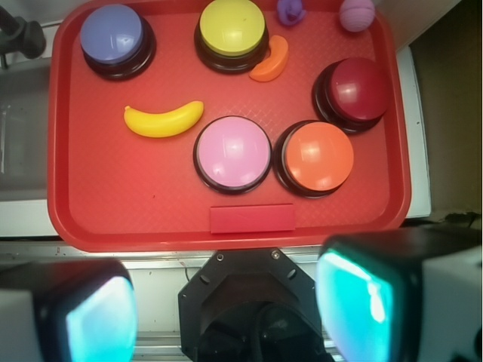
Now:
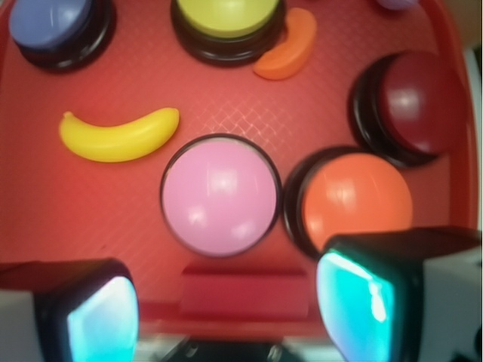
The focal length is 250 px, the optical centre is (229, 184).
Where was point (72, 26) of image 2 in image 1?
[130, 49]
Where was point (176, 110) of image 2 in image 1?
[201, 102]
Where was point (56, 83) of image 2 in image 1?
[116, 87]
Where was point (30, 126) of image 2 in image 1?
[97, 116]
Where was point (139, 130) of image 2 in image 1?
[179, 115]
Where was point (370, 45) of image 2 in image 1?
[325, 56]
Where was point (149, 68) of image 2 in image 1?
[180, 76]
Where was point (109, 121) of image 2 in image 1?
[155, 112]
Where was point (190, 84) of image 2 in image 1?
[208, 86]
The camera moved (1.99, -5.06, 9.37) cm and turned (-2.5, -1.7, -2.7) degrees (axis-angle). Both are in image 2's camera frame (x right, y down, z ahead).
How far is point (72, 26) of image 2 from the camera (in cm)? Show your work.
Same point in image 1: (130, 49)
Lens distortion: too large to triangulate
Estimated depth ≈ 15.8 cm
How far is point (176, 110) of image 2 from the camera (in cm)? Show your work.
Same point in image 1: (201, 102)
Lens distortion: small
With the camera's turn undone = (201, 102) rotated by (2.5, 1.7, 2.7) degrees = (212, 89)
Shift in x = 212 - 176 = 36 px
Pixels from centre = 212 - 229 = -17 px
Depth = (focal length * move right - pixels from centre * move ahead) / shift = (250 * 1.99 - (-17) * 9.37) / 36 = (497.5 - (-159.29)) / 36 = 656.79 / 36 = 18.2 cm
